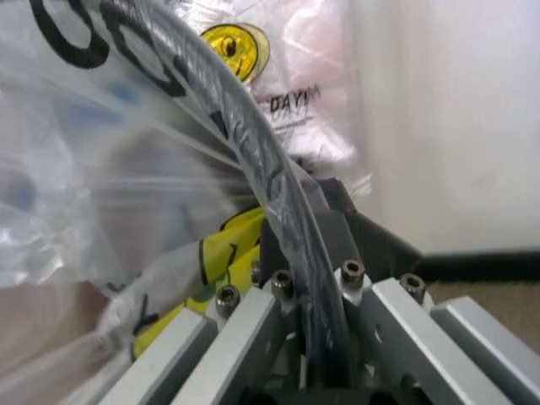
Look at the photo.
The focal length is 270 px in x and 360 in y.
[INFO] farther target (the spot at pixel (278,34), the spot at pixel (379,149)): The spot at pixel (379,149).
[INFO] depth reading for the spot at pixel (310,29): 32.4cm.
[INFO] depth to the spot at pixel (315,56): 33.4cm.
[INFO] camera depth of the spot at pixel (357,161): 36.0cm.
[INFO] the spot at pixel (300,88) depth: 35.1cm.
[INFO] the spot at pixel (308,72) camera depth: 34.3cm.
